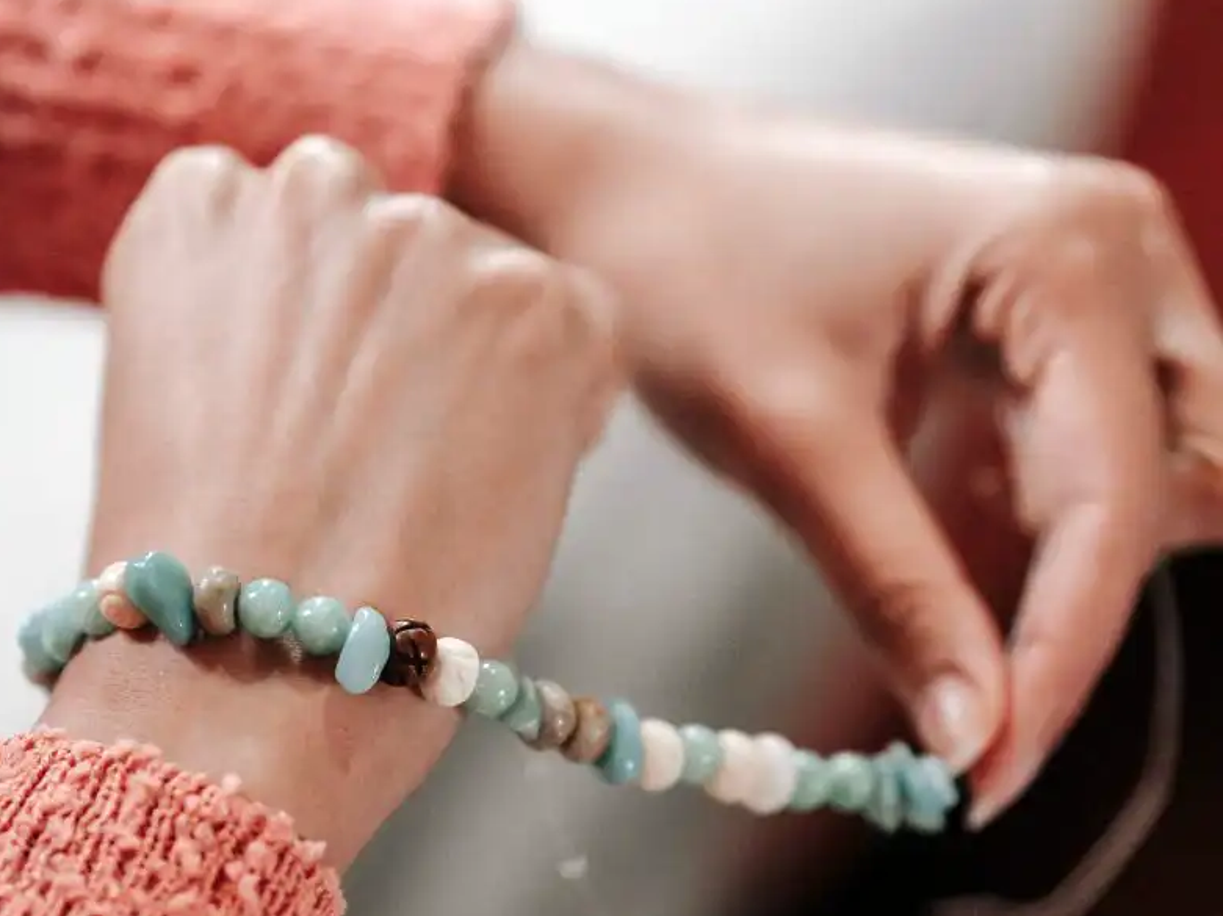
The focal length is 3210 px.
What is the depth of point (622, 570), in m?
0.579
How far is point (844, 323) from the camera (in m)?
0.535
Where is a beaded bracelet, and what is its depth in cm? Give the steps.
Pixel: (495, 694)
Edge pixels: (74, 589), (954, 807)
Apparent span = sqrt((954 - 74)^2 + (807 - 589)^2) = 907 px
Actual span ≈ 13.5 cm
Depth = focal length * actual span / apparent span = 3210 * 13.5 / 907 = 47.8 cm
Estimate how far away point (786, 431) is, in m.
0.536
